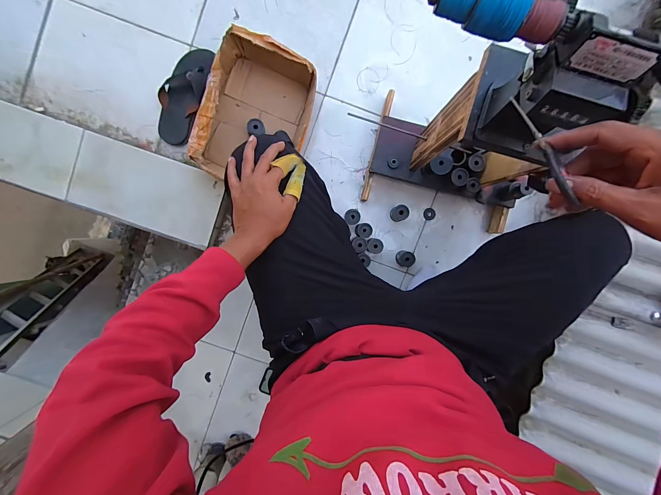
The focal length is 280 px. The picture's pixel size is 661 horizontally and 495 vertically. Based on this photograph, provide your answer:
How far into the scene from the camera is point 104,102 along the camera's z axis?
0.81 meters

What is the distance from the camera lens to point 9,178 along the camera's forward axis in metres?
0.77

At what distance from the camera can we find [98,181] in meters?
0.77

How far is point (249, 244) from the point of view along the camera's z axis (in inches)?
17.30

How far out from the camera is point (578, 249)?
51.1 cm

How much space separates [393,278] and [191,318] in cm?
61.4

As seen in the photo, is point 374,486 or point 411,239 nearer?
point 374,486

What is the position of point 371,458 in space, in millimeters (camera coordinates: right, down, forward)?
(34, 173, 229)

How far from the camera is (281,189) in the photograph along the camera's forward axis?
47.1 centimetres

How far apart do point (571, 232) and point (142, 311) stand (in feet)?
2.28

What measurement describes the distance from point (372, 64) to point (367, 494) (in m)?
0.92

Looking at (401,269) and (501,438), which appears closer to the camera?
(501,438)

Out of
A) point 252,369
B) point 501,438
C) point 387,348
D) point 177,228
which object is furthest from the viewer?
point 252,369

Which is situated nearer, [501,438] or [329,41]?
[501,438]

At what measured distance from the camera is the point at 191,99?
2.519 ft

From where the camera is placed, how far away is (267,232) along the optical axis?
0.46 metres

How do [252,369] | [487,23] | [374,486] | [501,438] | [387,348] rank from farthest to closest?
[252,369]
[387,348]
[501,438]
[487,23]
[374,486]

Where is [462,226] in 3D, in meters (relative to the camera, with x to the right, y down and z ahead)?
(0.392, -0.062, 0.832)

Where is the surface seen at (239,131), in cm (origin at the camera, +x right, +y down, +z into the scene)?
(-25.3, -32.3, 77.8)

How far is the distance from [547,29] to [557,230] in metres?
0.38

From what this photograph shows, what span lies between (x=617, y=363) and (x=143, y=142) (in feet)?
4.40

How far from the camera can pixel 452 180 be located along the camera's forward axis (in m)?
0.70

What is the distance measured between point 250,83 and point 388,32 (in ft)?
1.36
